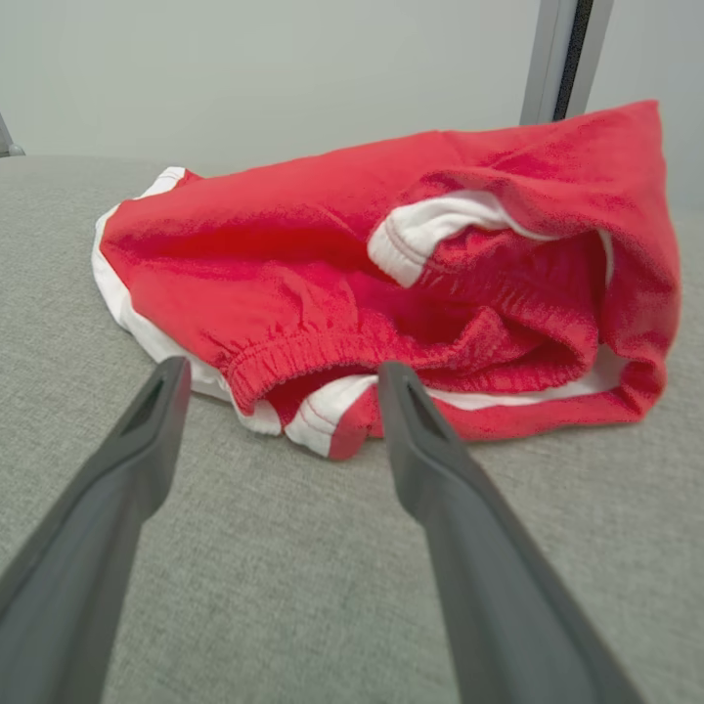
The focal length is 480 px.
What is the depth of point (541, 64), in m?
0.501
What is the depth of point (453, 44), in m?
0.525
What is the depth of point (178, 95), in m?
0.725
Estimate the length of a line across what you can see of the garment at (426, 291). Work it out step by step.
Actual size ≈ 19.9 cm
Edge pixels: (129, 333), (678, 256)
Size in pixels = √((678 - 129)² + (333 - 256)²) = 554 px
